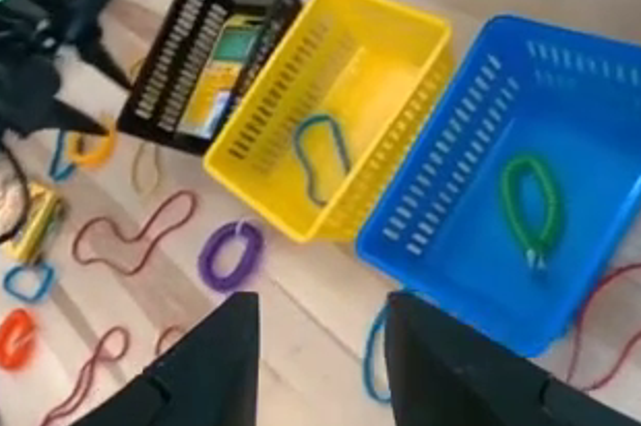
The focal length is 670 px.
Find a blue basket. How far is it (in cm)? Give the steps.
Position in the image: (577, 98)
Endpoints: (436, 105), (631, 223)
Span in pixels = √((631 - 436)² + (223 - 105)²) = 228 px
Physical span ≈ 11.5 cm
Distance from the camera = focal length × physical span / span in pixels = 670 × 11.5 / 228 = 33.8 cm
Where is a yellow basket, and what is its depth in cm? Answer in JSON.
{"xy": [362, 63], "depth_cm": 47.7}
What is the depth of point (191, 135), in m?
0.547
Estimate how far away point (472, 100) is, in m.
0.375
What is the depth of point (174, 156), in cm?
56.9
